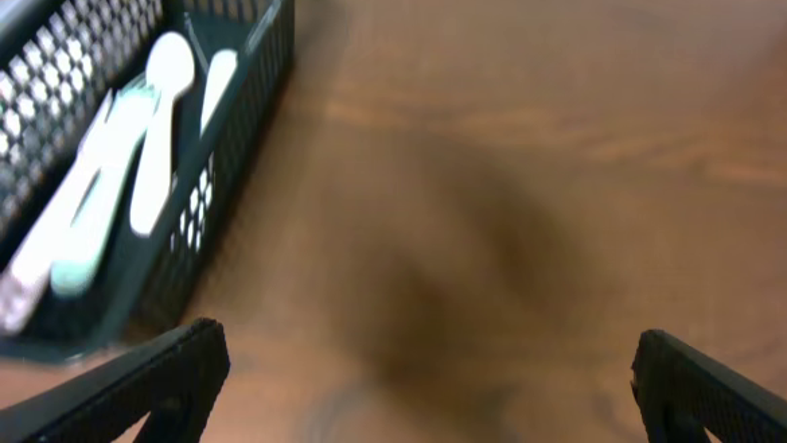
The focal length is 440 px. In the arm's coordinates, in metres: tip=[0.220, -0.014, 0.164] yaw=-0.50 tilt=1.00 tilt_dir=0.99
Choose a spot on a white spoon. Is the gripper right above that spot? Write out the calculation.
White spoon: at (171, 58)
Spot straight below the gripper: (388, 429)
Error right in the image: about -0.179 m
Error up in the image: about 0.245 m
Image right, in the arm's axes = (cos(yaw), sin(yaw)) = (cos(-0.50), sin(-0.50)) = (0.878, -0.479)
Image up, in the arm's axes = (-sin(yaw), cos(yaw)) = (0.479, 0.878)
Move = error right * image right + error up * image up = -0.179 * (0.878, -0.479) + 0.245 * (0.479, 0.878) = (-0.040, 0.301) m
Goal = tip + move = (0.220, -0.014) + (-0.040, 0.301) = (0.180, 0.287) m
Length of the move = sqrt((-0.040)^2 + 0.301^2) = 0.304 m
Lined up (within 0.02 m)? 0.304 >= 0.02, so no
